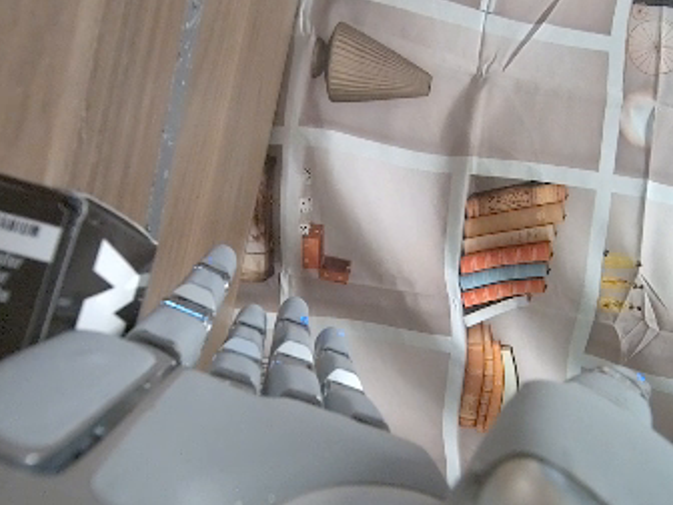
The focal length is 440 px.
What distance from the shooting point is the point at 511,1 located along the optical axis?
20.58 inches

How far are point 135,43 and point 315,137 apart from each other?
1.044ft

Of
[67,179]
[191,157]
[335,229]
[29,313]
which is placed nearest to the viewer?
[29,313]

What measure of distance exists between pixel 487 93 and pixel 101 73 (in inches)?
17.52

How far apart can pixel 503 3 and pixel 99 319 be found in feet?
1.810

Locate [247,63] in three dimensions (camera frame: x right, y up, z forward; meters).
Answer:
(-0.069, 0.134, 0.362)

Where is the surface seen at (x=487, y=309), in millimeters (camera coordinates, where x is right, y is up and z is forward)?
(179, -64, 520)

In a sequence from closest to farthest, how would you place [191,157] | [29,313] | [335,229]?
[29,313]
[191,157]
[335,229]

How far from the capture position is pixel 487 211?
0.512 metres

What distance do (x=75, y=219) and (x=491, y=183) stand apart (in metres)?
0.476

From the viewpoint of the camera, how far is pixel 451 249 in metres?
0.518

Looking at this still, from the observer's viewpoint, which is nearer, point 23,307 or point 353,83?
point 23,307

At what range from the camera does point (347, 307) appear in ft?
1.668

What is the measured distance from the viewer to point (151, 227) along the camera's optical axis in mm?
238

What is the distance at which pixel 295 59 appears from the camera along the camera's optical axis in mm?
503

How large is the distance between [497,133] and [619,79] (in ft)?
0.481

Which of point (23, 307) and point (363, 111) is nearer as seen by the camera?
point (23, 307)

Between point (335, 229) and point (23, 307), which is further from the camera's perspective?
point (335, 229)

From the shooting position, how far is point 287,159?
50.3cm

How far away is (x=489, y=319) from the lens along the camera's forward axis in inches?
20.40

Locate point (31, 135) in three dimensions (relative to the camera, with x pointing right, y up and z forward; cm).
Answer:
(-9.2, 3.2, 14.1)

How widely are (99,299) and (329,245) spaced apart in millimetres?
399

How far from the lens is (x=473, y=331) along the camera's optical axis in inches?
20.00
